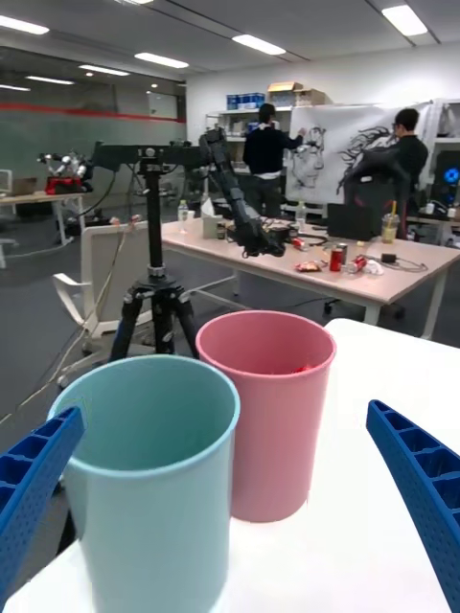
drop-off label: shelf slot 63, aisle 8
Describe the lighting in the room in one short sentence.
The room is evenly lit by bright ceiling lights.
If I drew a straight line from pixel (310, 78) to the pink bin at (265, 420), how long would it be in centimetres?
around 780 cm
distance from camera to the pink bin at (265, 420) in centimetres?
around 40 cm
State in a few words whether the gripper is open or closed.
Wide open
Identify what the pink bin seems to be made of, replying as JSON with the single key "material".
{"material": "plastic"}
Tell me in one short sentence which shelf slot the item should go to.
The item should go to shelf slot 63.
